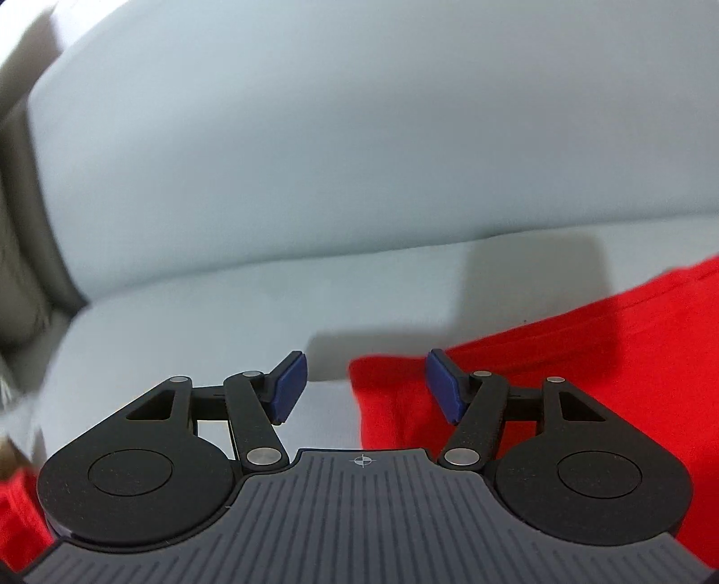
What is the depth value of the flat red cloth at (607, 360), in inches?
5.3 inches

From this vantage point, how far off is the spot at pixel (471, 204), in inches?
8.8 inches

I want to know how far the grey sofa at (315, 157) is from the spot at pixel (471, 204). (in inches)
4.4 inches

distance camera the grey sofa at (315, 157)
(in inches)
8.5 inches

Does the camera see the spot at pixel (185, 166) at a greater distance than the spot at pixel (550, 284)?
yes

